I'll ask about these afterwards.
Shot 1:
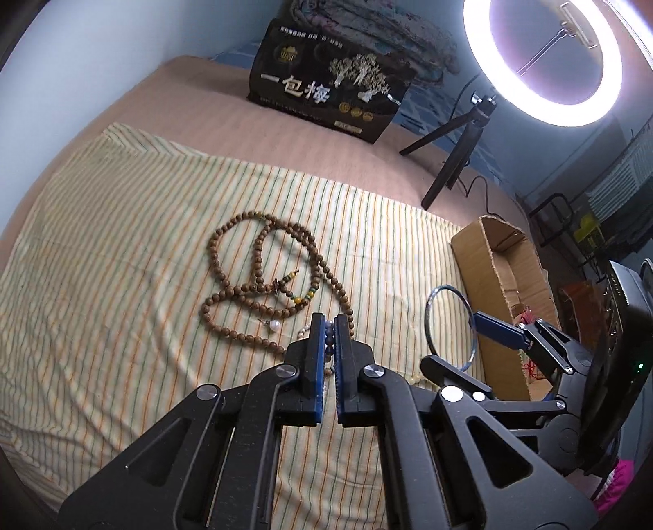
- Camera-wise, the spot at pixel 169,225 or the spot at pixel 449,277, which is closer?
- Closer: the spot at pixel 169,225
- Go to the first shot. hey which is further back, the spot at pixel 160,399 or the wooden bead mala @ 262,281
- The wooden bead mala @ 262,281 is deeper.
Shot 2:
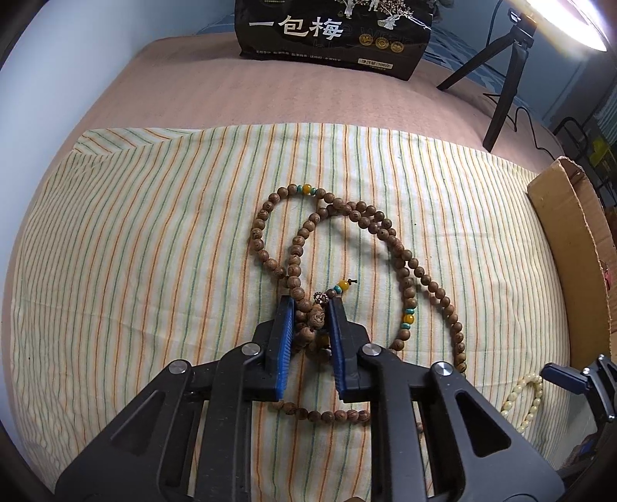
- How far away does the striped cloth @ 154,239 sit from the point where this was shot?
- I'd say 125 millimeters.
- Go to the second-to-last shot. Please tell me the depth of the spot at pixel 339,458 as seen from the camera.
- 164 millimeters, roughly.
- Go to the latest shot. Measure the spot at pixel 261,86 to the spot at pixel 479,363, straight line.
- Close to 304 millimeters.
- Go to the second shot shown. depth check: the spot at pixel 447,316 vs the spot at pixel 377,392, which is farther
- The spot at pixel 447,316 is deeper.
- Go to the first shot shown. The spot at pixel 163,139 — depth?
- The spot at pixel 163,139 sits about 236 millimeters away.
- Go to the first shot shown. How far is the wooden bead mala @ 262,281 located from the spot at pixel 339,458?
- ~165 millimeters
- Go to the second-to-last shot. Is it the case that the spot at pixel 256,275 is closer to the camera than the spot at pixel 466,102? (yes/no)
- Yes.
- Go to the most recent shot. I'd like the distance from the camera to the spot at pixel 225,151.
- About 157 millimeters from the camera.
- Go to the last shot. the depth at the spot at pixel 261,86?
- Depth: 203 millimeters.
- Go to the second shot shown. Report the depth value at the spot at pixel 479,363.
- I'd estimate 112 millimeters.
